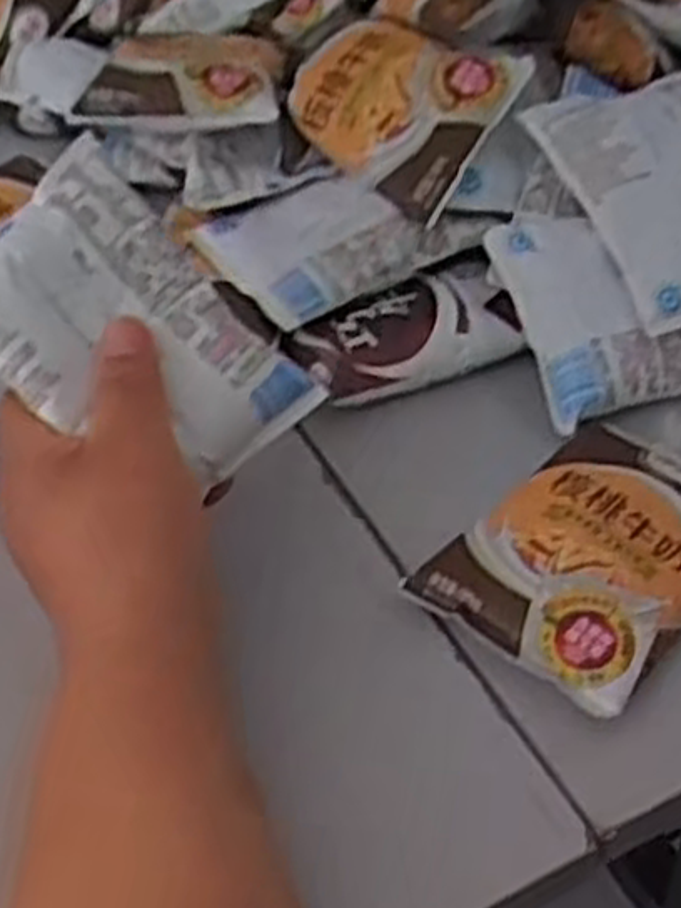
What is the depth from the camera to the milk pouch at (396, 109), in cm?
59.7
